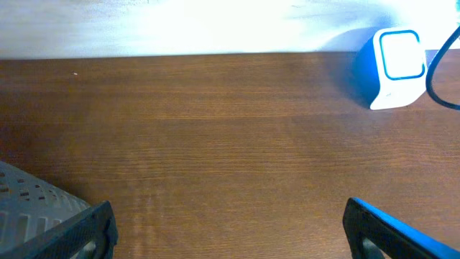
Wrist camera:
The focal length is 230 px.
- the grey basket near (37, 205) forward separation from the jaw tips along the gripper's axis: 0.093 meters
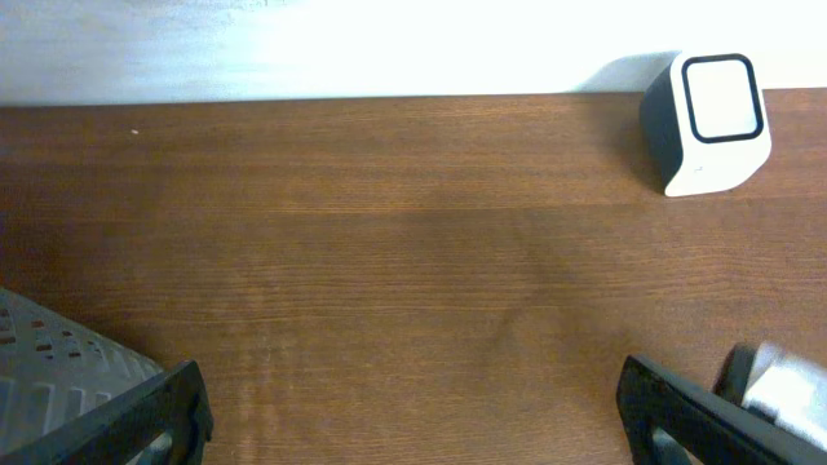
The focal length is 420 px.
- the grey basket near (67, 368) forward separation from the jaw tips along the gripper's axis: 0.093 meters
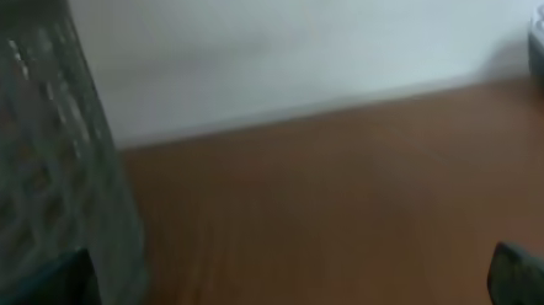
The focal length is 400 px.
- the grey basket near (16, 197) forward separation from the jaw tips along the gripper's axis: 0.122 meters
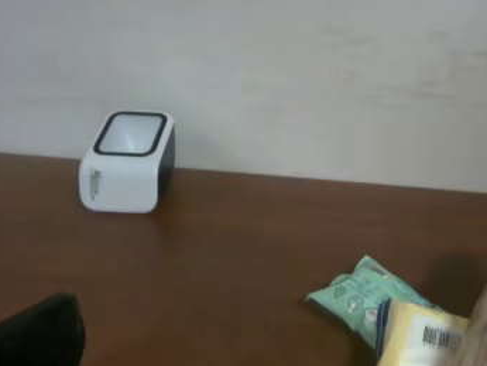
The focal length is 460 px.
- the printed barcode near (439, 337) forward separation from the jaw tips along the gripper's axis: 0.160 meters
